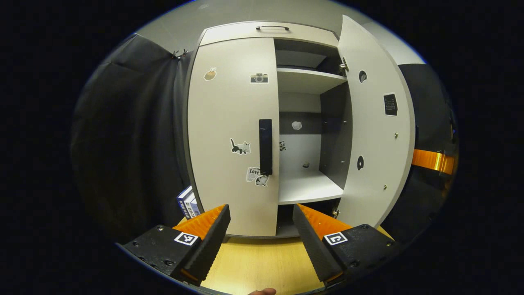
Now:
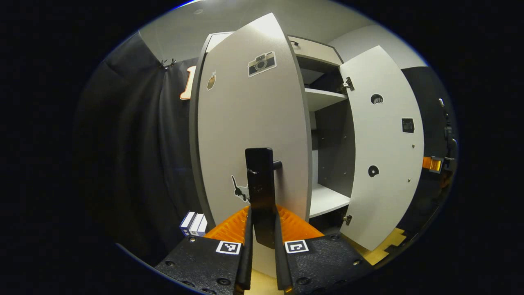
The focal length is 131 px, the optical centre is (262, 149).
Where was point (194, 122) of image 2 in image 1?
[187, 103]
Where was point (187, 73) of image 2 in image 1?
hidden
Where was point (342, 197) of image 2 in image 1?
[335, 188]
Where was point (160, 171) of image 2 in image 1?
[171, 148]
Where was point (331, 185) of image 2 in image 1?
[329, 173]
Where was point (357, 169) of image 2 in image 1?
[351, 158]
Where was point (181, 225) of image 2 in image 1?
[179, 196]
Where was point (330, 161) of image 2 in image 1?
[330, 147]
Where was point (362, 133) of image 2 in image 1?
[359, 117]
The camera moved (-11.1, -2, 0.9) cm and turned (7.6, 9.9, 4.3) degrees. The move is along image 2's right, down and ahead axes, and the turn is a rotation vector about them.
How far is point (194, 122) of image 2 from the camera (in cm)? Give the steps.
Same point in image 1: (187, 103)
Lens distortion: too large to triangulate
Depth by eye ≈ 26.2 cm
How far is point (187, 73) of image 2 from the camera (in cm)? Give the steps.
Same point in image 1: hidden, so can't triangulate
Depth by eye ≈ 63.8 cm
